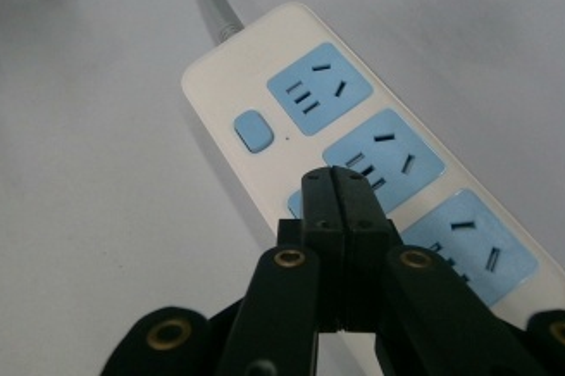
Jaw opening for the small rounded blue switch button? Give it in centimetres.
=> 1.2 centimetres
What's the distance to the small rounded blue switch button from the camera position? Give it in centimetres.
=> 15.3 centimetres
